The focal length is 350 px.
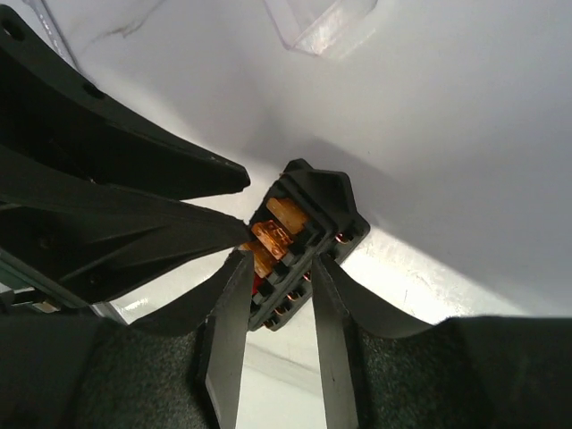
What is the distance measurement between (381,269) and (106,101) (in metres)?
0.142

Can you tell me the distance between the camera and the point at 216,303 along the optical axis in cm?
8.7

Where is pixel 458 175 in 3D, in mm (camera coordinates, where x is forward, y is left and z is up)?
(136, -66, 16)

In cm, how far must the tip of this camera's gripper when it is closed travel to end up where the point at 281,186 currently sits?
3.1

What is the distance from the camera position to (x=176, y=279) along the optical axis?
0.942 feet

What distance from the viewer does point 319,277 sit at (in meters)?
0.114

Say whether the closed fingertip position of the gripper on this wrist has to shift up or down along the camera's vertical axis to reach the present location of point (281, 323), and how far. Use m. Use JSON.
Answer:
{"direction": "down", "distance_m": 0.041}

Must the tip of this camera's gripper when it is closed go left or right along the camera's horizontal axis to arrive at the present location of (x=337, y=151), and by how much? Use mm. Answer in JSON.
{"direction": "right", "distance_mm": 29}

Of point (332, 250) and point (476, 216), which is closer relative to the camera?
point (476, 216)

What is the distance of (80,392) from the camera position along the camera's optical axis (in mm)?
32

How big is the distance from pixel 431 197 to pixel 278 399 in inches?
6.82

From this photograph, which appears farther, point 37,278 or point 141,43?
point 141,43

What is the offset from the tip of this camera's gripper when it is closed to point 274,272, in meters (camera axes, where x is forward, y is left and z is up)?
(0.008, 0.001, -0.007)

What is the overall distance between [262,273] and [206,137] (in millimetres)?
109

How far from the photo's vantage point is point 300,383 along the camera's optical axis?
0.219 meters

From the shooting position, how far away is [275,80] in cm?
18.2

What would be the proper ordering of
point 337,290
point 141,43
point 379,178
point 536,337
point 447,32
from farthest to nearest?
1. point 141,43
2. point 379,178
3. point 447,32
4. point 337,290
5. point 536,337

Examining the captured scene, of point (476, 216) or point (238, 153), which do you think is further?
point (238, 153)

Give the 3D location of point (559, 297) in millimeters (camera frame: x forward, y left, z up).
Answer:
(123, -96, -28)

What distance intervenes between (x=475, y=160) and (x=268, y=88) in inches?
4.28

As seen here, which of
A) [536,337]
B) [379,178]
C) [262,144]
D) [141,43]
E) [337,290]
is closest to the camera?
[536,337]

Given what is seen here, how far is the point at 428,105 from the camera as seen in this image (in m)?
0.137

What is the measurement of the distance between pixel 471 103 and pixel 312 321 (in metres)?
0.136

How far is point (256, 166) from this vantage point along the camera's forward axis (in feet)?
0.667

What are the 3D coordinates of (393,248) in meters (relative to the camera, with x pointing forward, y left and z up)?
(0.159, -0.048, -0.014)

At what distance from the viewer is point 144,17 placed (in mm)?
242
